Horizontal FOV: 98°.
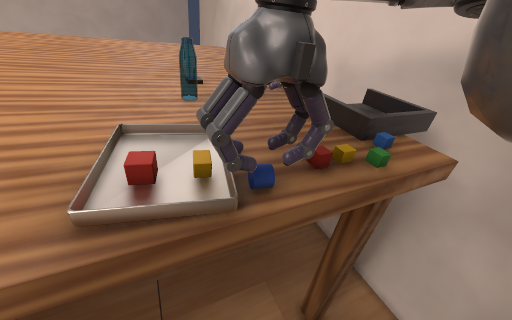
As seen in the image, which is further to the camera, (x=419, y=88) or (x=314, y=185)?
(x=419, y=88)

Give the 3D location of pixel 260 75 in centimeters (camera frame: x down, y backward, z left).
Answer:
(-7.8, -20.8, -0.4)

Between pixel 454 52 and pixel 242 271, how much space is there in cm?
113.6

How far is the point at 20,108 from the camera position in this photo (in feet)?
1.50

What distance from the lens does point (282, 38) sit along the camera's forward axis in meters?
0.20

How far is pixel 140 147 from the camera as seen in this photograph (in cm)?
37.9

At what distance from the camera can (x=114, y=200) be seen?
27.3 centimetres

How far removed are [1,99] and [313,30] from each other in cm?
65.8

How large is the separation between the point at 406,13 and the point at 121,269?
104.0 cm

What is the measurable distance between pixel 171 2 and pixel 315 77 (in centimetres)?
463.7

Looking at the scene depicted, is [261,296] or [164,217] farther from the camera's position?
[261,296]

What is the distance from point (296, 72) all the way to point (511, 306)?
939mm

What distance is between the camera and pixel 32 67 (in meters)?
0.70

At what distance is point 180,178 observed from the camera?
0.32 m

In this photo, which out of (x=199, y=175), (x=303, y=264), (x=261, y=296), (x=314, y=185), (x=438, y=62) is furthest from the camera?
(x=303, y=264)

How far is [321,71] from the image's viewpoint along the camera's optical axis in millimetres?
234

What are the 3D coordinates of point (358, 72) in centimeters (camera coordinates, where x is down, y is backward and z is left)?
(-37.5, -96.3, -43.9)

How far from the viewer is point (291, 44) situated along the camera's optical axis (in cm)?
20.3

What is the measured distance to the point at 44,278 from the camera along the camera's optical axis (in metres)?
0.20

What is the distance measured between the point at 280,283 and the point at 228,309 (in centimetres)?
25.6

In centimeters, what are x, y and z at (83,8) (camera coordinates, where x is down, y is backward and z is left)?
(-228.4, -338.5, 260.0)

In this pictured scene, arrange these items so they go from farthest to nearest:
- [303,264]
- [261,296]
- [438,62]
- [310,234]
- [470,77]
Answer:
[310,234]
[303,264]
[261,296]
[438,62]
[470,77]

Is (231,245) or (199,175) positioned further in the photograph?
(199,175)
